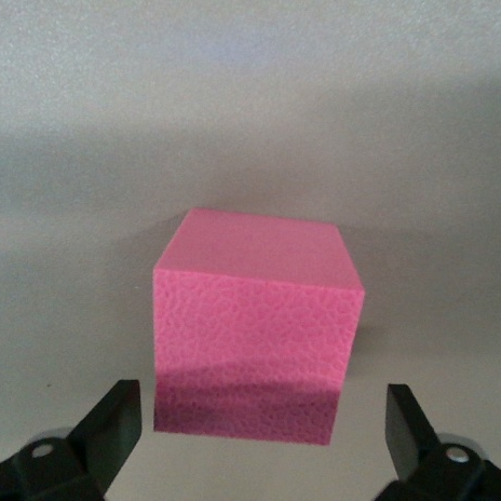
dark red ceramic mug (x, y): dark red ceramic mug not visible
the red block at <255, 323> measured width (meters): 0.060
